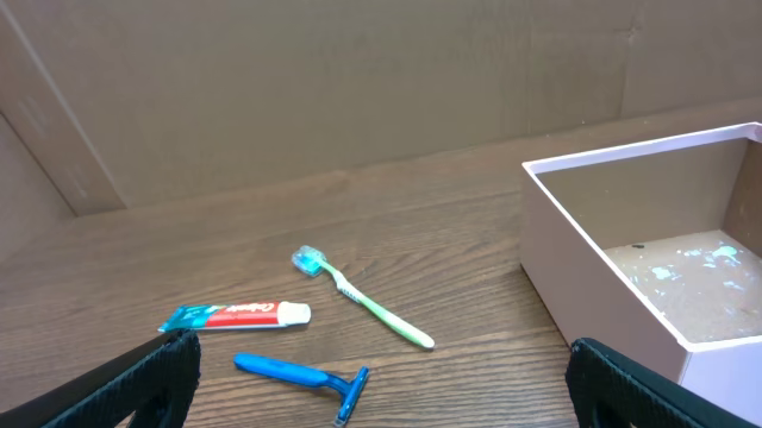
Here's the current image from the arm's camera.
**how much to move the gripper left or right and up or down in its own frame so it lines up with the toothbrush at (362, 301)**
Move 0.7 in to the left and 5.9 in down.

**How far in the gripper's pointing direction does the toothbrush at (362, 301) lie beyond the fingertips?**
8.1 in or so.

